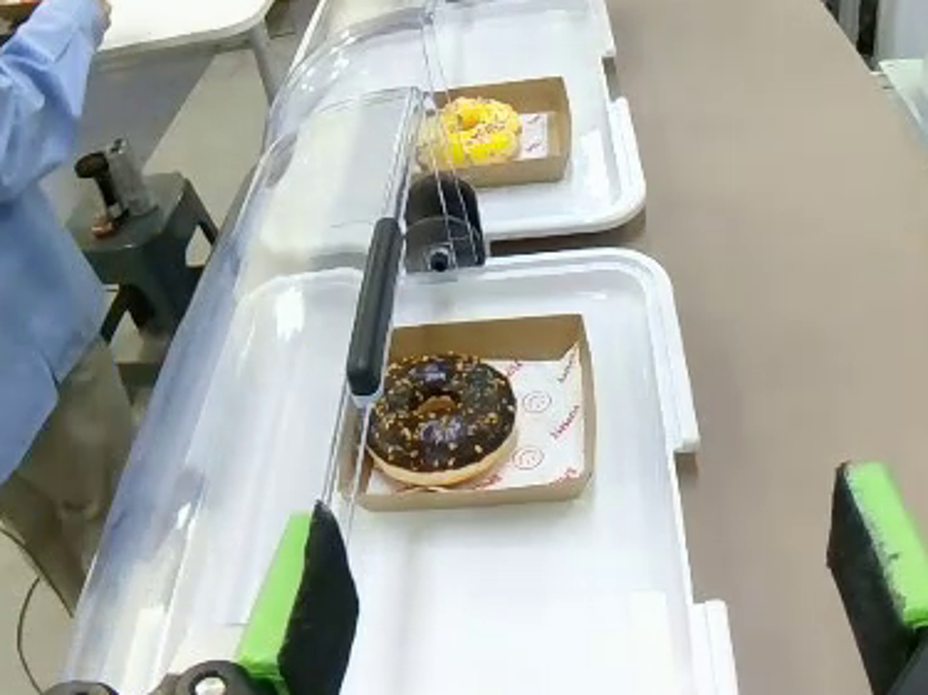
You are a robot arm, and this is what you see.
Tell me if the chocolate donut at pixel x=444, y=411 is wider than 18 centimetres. no
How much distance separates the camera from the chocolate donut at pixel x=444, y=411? 20.4 inches
